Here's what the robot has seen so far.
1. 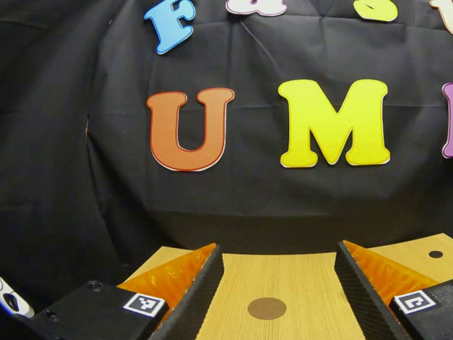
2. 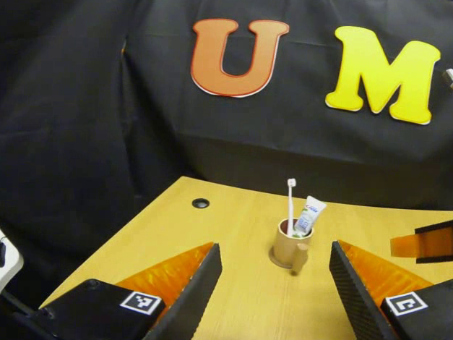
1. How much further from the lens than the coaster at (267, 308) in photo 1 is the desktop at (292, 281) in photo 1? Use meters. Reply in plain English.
0.095 metres farther.
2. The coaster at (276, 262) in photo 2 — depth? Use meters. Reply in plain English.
Roughly 0.458 metres.
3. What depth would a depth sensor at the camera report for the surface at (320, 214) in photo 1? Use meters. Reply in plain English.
0.647 metres or so.
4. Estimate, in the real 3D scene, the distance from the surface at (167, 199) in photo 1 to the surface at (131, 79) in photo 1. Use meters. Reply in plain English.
Roughly 0.490 metres in a straight line.
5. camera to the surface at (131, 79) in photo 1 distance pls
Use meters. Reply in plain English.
0.730 metres from the camera.
